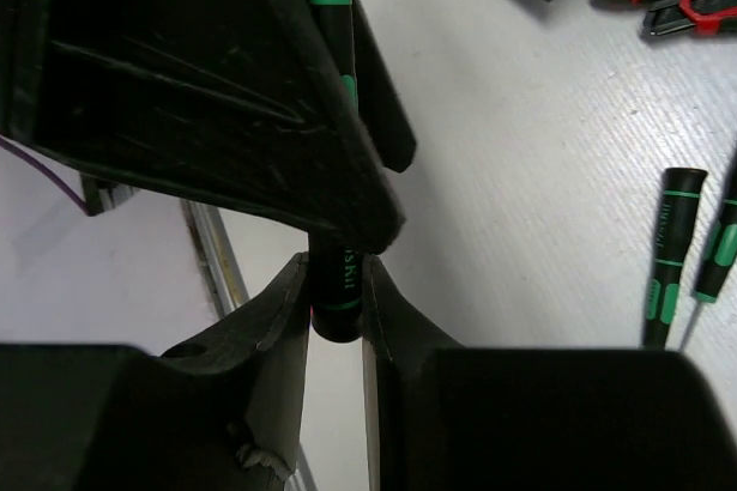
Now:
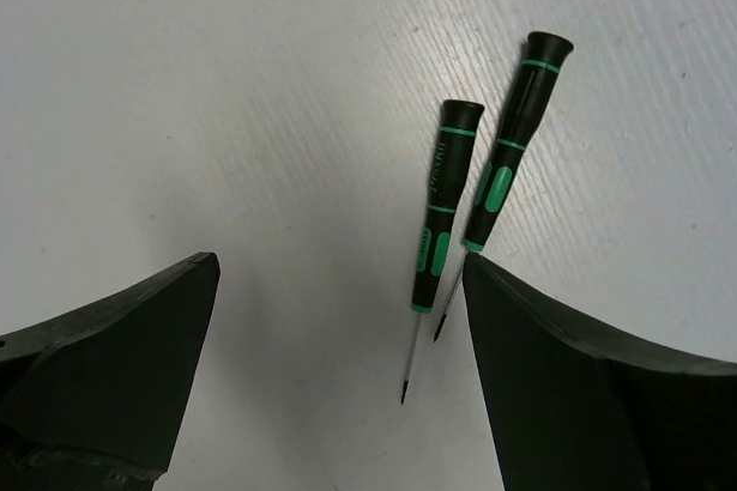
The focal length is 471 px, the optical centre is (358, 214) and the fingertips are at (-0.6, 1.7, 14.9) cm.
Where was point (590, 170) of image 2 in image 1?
out of view
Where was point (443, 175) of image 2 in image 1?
[670, 232]
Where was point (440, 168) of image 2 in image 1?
[665, 226]
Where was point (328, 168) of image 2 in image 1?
[557, 229]
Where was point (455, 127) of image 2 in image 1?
[679, 190]
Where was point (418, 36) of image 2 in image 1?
[637, 117]
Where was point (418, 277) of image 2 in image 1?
[648, 324]
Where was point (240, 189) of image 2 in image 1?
[480, 246]
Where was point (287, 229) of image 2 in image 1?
[520, 279]
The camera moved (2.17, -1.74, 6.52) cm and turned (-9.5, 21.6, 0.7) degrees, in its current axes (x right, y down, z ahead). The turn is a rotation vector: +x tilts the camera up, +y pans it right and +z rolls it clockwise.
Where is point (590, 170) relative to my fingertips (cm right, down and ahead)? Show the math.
Match in image 1: out of view, so can't triangulate
Estimated depth ≈ 21.3 cm
Right of the camera = (x − centre x) × depth / focal length = (590 − 358) × 21.3 / 471 = 10.5 cm
Down from the camera = (y − centre y) × depth / focal length = (170 − 214) × 21.3 / 471 = -2.0 cm
Offset = (right, down, depth) − fingertips = (10.5, -2.0, 21.3) − (-0.6, 1.7, 14.9) = (11.1, -3.7, 6.4) cm
Would closing now pinch that exact spot? no
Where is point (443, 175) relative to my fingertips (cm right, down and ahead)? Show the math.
Match in image 1: (670, 232)
Lens distortion: small
Corrected for the turn = (670, 232) rotated by (9.5, -21.6, -0.7) degrees = (458, 154)
Disparity in y = 154 − 175 = -21 px
Pixels from centre = 154 − 214 = -60 px
Depth = (focal length × move down − pixels from centre × move ahead) / disparity = (471 × (-1.74) − (-60) × 6.52) / (-21) = (-819.54 − (-391.2)) / (-21) = -428.34 / (-21) = 20.4 cm
Right of the camera = (x − centre x) × depth / focal length = (443 − 358) × 20.4 / 471 = 3.7 cm
Down from the camera = (y − centre y) × depth / focal length = (175 − 214) × 20.4 / 471 = -1.7 cm
Offset = (right, down, depth) − fingertips = (3.7, -1.7, 20.4) − (-0.6, 1.7, 14.9) = (4.3, -3.4, 5.5) cm
Would closing now pinch that exact spot? no
